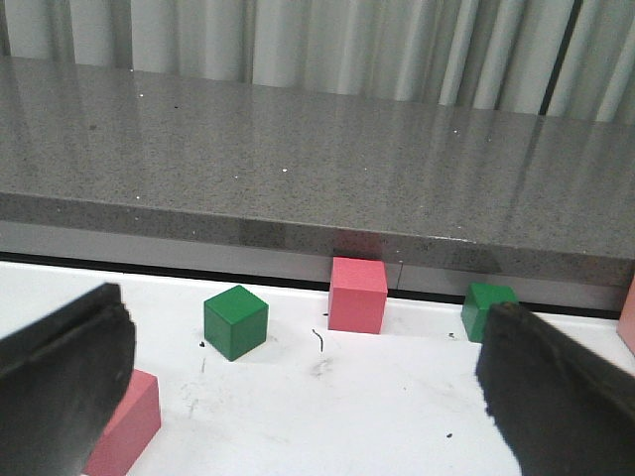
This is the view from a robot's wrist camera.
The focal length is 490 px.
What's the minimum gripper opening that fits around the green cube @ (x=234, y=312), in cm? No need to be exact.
7 cm.
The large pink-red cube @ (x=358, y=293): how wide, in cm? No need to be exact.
6 cm.
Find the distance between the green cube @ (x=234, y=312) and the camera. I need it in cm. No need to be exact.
48 cm.
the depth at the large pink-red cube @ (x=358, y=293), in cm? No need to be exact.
52 cm.
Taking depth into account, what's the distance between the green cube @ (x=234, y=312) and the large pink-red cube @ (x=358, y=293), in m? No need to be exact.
0.13 m.
